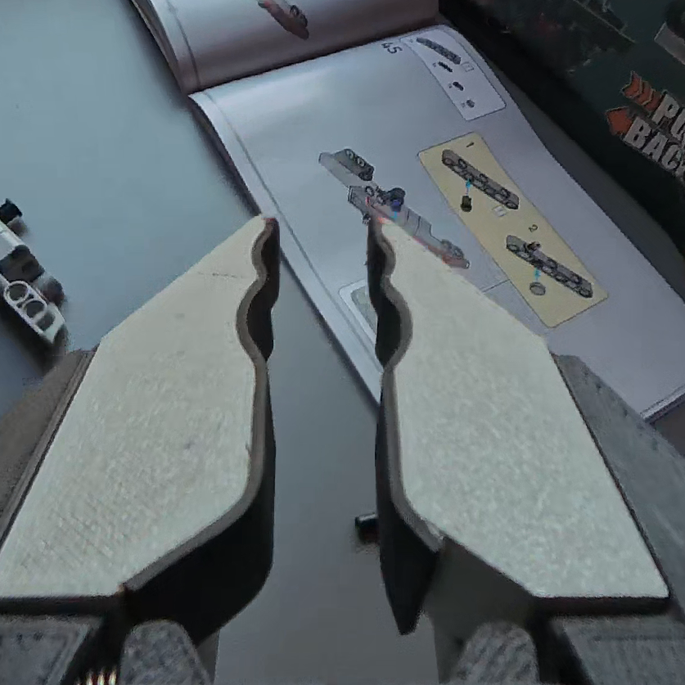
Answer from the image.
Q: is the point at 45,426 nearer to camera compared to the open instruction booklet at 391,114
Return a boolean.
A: true
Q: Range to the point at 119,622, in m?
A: 0.06 m
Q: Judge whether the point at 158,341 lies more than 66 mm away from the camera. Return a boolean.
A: true
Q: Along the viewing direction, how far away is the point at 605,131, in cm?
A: 26 cm
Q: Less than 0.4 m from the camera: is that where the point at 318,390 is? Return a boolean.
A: true
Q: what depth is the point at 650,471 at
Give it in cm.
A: 8 cm
